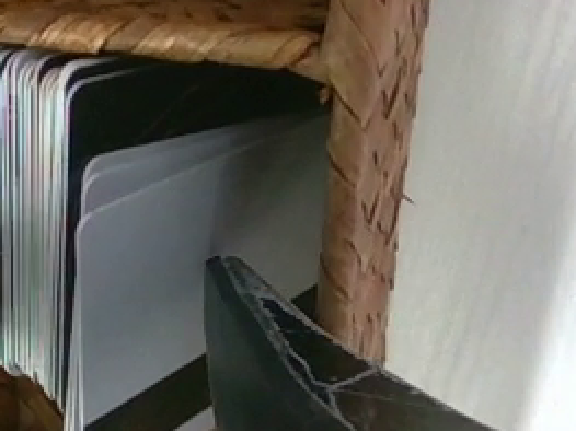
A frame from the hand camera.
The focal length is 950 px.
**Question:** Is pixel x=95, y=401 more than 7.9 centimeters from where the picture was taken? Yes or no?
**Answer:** yes

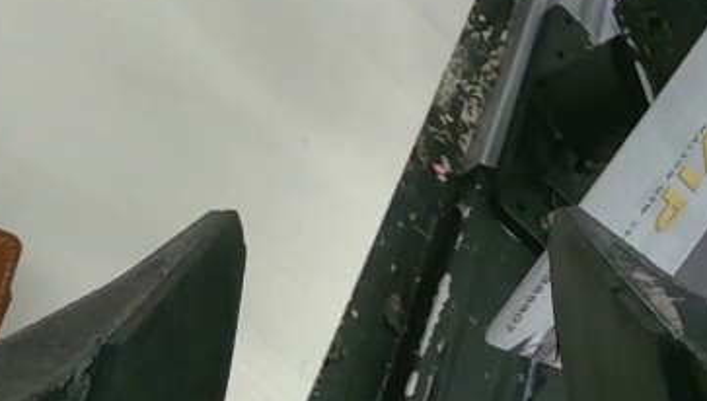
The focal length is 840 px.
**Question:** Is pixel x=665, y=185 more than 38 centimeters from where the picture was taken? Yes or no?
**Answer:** no

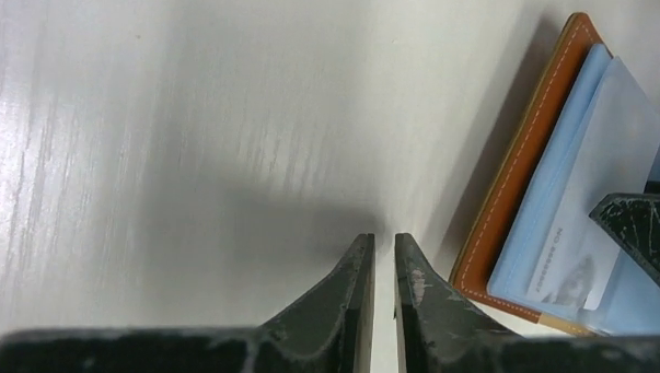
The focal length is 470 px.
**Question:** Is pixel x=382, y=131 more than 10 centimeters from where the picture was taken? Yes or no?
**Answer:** yes

